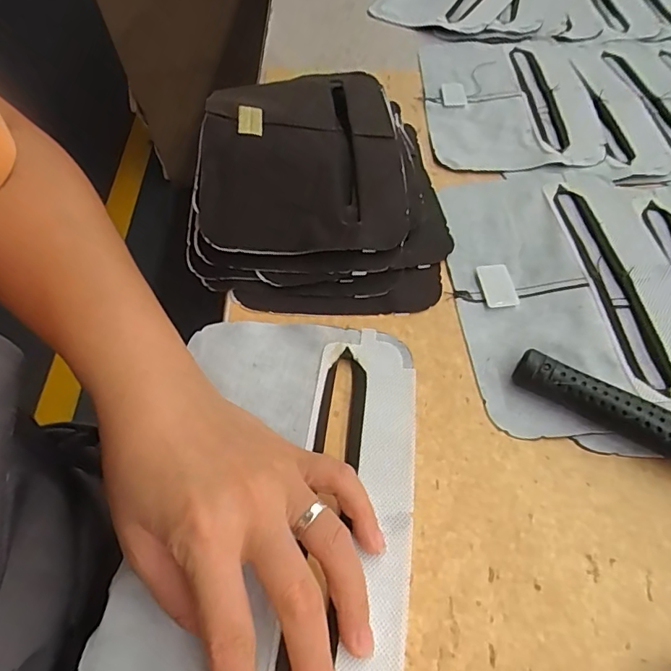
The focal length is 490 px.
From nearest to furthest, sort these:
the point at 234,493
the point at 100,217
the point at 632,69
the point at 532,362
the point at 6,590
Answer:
the point at 234,493, the point at 6,590, the point at 532,362, the point at 100,217, the point at 632,69

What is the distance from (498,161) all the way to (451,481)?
0.802ft

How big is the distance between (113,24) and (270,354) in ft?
3.911

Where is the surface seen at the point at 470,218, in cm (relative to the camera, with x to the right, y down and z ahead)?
(9.0, -7.9, 32.8)

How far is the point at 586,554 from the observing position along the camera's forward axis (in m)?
0.212

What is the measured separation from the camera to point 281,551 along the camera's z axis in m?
0.178

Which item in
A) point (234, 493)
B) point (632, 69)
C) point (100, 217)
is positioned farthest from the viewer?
point (632, 69)

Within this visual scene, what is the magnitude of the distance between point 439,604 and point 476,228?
0.224 meters

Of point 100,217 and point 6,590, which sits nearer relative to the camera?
point 6,590

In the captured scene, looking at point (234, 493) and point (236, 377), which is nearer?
point (234, 493)

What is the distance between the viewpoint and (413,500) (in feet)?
0.742

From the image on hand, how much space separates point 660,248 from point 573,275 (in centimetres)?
6.3

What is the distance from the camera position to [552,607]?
0.201 meters

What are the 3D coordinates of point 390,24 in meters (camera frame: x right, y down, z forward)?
(0.055, -0.311, 0.494)

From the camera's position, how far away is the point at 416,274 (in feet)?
1.003

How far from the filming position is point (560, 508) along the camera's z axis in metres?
0.223

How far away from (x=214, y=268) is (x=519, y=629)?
0.247 meters

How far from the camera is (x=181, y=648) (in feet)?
0.643

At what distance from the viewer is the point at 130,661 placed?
0.198 metres

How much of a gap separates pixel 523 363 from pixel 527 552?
0.091 m

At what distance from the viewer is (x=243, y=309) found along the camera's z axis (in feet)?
0.961

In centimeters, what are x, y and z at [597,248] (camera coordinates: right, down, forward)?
(16.5, -5.5, 30.7)

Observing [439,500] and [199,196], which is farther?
[199,196]
